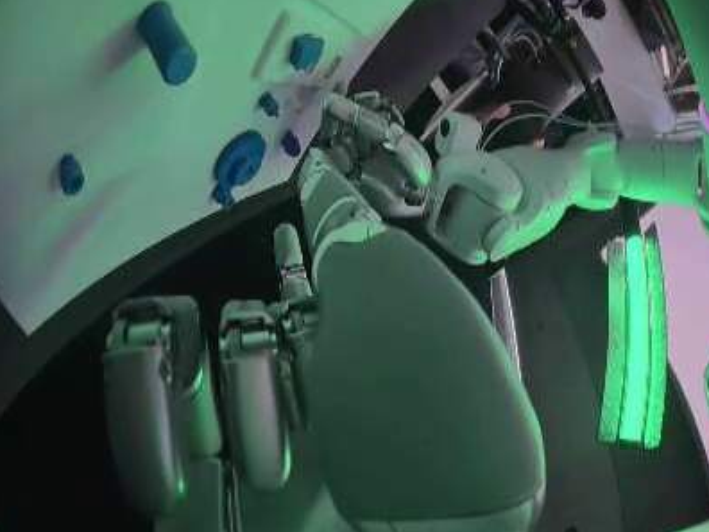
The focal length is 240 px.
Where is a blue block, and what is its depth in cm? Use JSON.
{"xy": [307, 52], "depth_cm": 15.9}
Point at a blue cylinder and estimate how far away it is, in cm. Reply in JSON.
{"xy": [174, 58], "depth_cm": 6.3}
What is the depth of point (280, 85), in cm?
19.6
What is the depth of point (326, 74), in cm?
22.8
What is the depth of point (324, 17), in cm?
15.7
